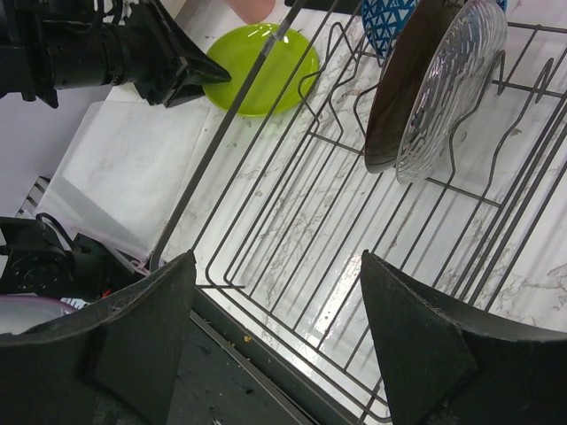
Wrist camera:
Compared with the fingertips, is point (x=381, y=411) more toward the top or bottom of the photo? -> Bottom
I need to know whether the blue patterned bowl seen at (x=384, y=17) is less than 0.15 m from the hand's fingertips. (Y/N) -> N
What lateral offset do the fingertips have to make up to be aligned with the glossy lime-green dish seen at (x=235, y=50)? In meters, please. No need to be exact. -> Left: 0.06 m
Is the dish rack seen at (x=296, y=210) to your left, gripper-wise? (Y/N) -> N
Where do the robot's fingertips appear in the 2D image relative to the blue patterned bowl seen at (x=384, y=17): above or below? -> Below
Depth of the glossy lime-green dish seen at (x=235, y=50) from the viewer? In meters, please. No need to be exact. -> 0.47 m
